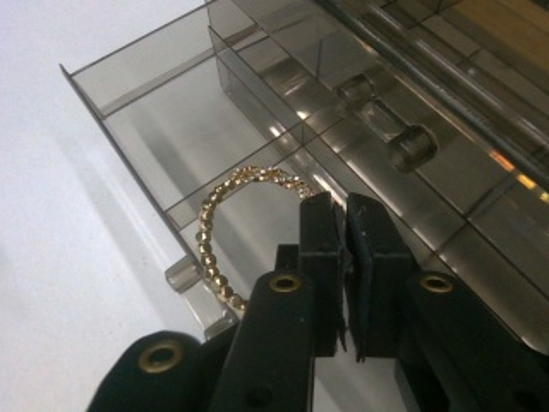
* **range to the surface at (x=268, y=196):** 19.8 cm
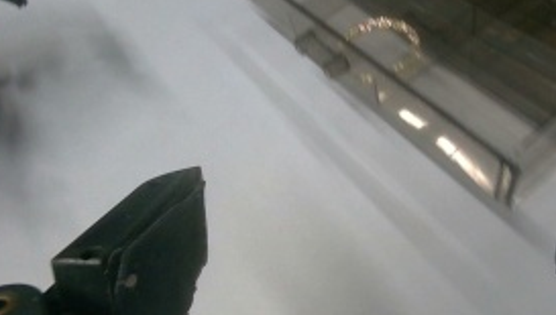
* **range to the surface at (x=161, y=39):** 34.1 cm
